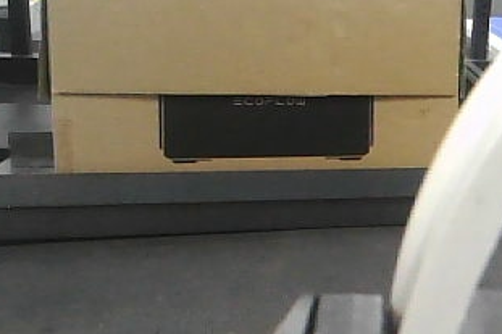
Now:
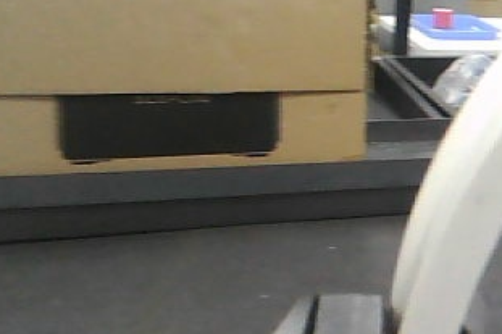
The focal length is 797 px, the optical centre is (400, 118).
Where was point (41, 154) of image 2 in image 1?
[143, 152]
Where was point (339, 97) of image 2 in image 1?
[432, 102]
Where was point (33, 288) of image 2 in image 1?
[135, 283]
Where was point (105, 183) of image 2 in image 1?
[204, 182]
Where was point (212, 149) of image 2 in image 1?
[306, 151]
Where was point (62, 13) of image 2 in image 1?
[167, 15]
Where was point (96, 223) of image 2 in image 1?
[193, 221]
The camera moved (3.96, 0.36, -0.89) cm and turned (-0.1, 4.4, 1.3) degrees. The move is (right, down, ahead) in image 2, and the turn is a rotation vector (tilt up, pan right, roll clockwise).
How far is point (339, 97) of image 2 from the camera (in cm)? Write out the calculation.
In image 1: (432, 102)
Lens distortion: small
Without the rotation = (432, 102) rotated by (0.1, -4.4, -1.3) degrees = (370, 101)
Shift in x = 370 - 339 = 31 px
Pixels from centre = 370 - 400 = -30 px
Depth = (focal length * move right - pixels from centre * move ahead) / shift = (797 * 3.96 - (-30) * (-0.89)) / 31 = (3156.12 - 26.7) / 31 = 3129.42 / 31 = 100.9 cm
